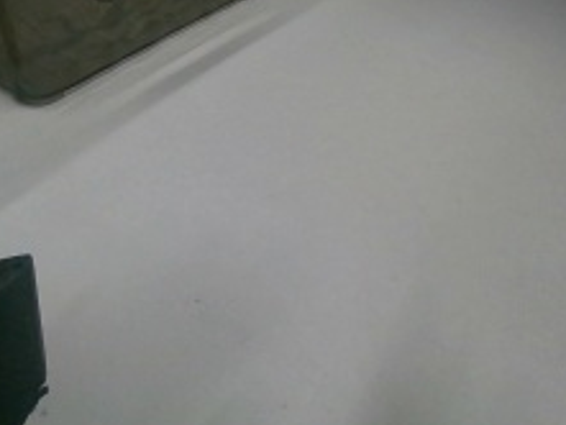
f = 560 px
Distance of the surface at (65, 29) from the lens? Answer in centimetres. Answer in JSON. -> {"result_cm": 20.4}
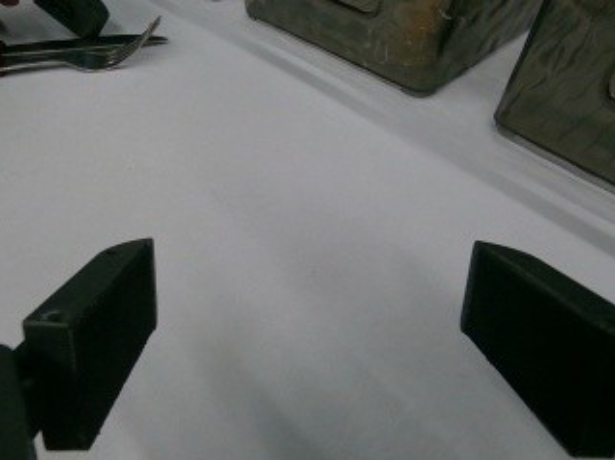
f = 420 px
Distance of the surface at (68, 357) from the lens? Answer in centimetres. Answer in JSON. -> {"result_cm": 5.9}
